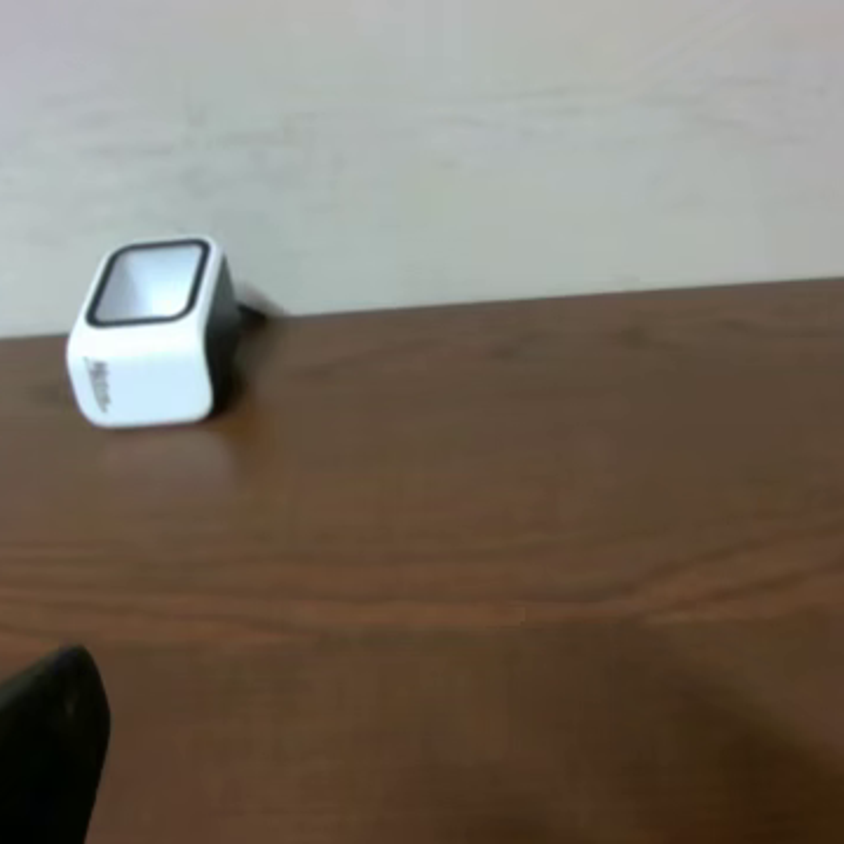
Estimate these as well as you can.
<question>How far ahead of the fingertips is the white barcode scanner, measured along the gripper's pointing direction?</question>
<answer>36.2 centimetres</answer>
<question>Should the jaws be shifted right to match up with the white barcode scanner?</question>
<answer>nope</answer>
